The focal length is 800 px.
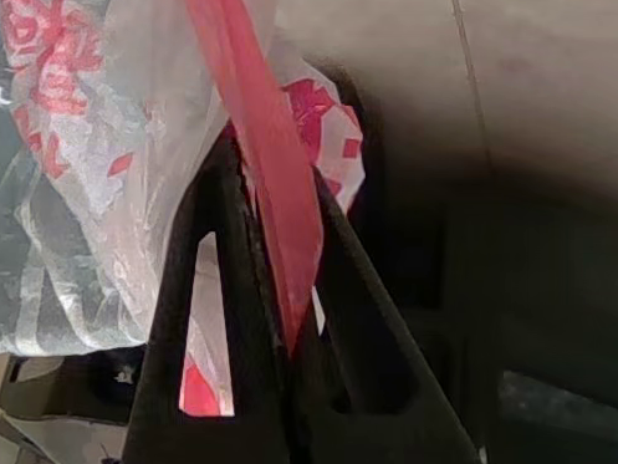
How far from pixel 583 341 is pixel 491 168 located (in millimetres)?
157

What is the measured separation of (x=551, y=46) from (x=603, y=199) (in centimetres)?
17.8

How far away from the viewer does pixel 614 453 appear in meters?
0.42

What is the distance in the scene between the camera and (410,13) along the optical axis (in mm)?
469

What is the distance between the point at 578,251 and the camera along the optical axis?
557 millimetres

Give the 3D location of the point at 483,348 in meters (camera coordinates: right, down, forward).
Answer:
(0.082, 0.056, 0.407)

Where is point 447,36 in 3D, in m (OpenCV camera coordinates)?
(0.079, -0.116, 0.485)

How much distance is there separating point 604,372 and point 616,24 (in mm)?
188

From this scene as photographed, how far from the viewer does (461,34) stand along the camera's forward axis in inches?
18.95

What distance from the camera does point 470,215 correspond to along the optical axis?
0.54 metres

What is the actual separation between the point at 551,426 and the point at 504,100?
0.22m

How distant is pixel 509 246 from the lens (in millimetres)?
532

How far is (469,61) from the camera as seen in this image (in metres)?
0.51

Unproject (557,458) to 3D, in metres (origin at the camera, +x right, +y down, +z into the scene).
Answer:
(0.114, 0.106, 0.399)

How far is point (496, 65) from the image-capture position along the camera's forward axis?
0.50m

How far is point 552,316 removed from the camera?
504 millimetres
